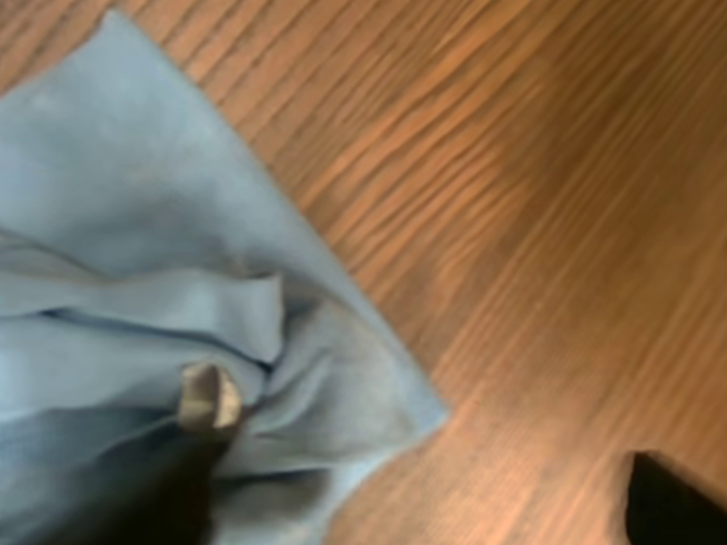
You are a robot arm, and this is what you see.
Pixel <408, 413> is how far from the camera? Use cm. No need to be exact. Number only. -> 25
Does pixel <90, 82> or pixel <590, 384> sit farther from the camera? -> pixel <590, 384>
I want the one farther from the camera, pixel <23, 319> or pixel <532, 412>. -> pixel <532, 412>
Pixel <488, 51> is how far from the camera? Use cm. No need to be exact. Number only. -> 25
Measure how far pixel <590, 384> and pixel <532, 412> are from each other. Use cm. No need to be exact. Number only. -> 3
